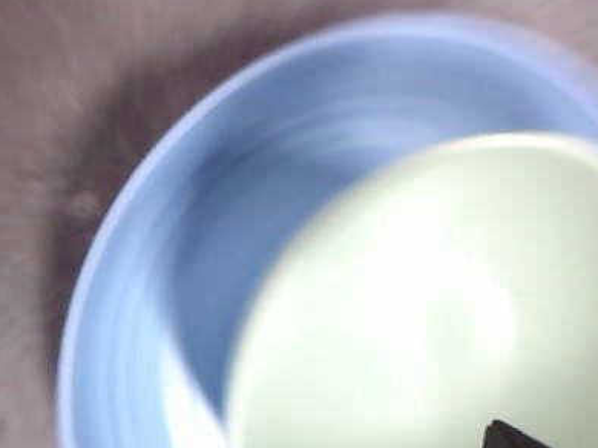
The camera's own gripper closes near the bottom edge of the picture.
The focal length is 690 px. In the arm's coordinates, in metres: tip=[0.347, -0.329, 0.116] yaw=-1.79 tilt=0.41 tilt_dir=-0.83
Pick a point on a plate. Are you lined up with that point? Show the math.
Plate: pixel (134, 368)
Where the gripper would land: (164, 370)
Gap right in the image ≈ -0.009 m
Gap up in the image ≈ 0.001 m
Image right, in the arm's axes = (cos(yaw), sin(yaw)) = (cos(-1.79), sin(-1.79)) = (-0.217, -0.976)
Image up, in the arm's axes = (-sin(yaw), cos(yaw)) = (0.976, -0.217)
Move = gap right × image right + gap up × image up = -0.009 × (-0.217, -0.976) + 0.001 × (0.976, -0.217) = (0.003, 0.009) m
Target = tip + move = (0.347, -0.329) + (0.003, 0.009) = (0.350, -0.320) m
Distance to move = √(0.003² + 0.009²) = 0.009 m
Lined up (within 0.02 m)? 0.009 < 0.02, so yes
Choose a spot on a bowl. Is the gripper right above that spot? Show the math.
Bowl: pixel (448, 384)
Where the gripper would land: (164, 370)
Gap right in the image ≈ 0.095 m
Gap up in the image ≈ -0.009 m
Image right, in the arm's axes = (cos(yaw), sin(yaw)) = (cos(-1.79), sin(-1.79)) = (-0.217, -0.976)
Image up, in the arm's axes = (-sin(yaw), cos(yaw)) = (0.976, -0.217)
Move = gap right × image right + gap up × image up = 0.095 × (-0.217, -0.976) + (-0.009) × (0.976, -0.217) = (-0.029, -0.091) m
Target = tip + move = (0.347, -0.329) + (-0.029, -0.091) = (0.318, -0.420) m
Distance to move = √((-0.029)² + (-0.091)²) = 0.096 m
Lined up (within 0.02 m)? 0.096 ≥ 0.02, so no
